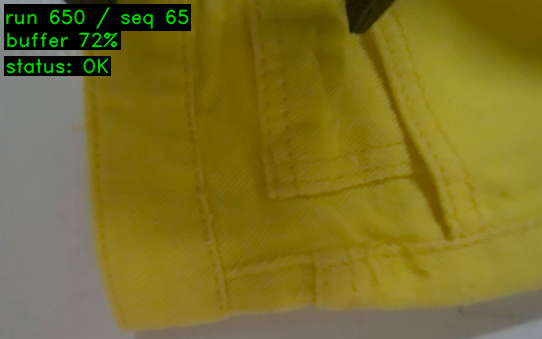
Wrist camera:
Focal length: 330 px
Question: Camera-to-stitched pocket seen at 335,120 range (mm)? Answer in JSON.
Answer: {"result_mm": 102}

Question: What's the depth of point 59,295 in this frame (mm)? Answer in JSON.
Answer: {"result_mm": 99}

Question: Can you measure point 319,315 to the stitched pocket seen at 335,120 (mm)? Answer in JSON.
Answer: {"result_mm": 58}

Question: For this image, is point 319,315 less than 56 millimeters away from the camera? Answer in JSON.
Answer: {"result": false}

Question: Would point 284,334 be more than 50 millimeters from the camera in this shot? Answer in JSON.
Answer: {"result": true}

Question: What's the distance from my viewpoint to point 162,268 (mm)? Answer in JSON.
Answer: {"result_mm": 91}

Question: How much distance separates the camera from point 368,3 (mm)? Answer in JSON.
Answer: {"result_mm": 91}

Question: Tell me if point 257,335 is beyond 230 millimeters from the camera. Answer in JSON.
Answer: {"result": false}

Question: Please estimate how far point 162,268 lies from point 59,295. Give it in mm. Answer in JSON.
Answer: {"result_mm": 41}

